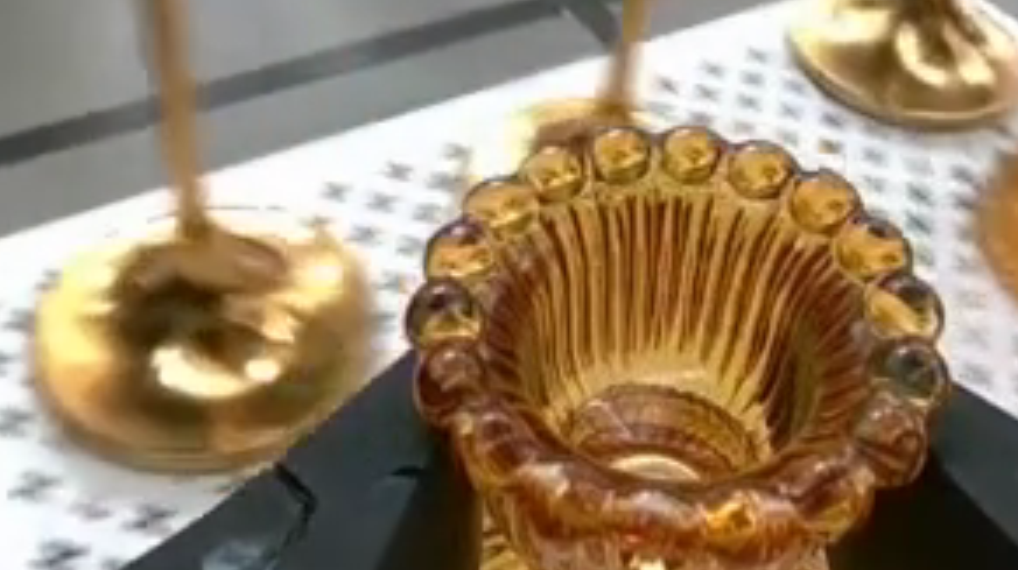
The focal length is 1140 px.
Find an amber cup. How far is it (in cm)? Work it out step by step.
Location: (673, 316)
Opposite edges: (549, 147), (810, 553)
Apparent size = sqrt((810 - 549)^2 + (553 - 147)^2) = 483 px
True size: about 3.7 cm
Depth = focal length * true size / apparent size = 1140 * 3.7 / 483 = 8.7 cm
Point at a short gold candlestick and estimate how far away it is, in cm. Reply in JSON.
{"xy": [201, 319], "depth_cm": 21.2}
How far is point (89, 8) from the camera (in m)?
2.001
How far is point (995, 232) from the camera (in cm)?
26.7
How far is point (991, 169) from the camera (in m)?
0.293
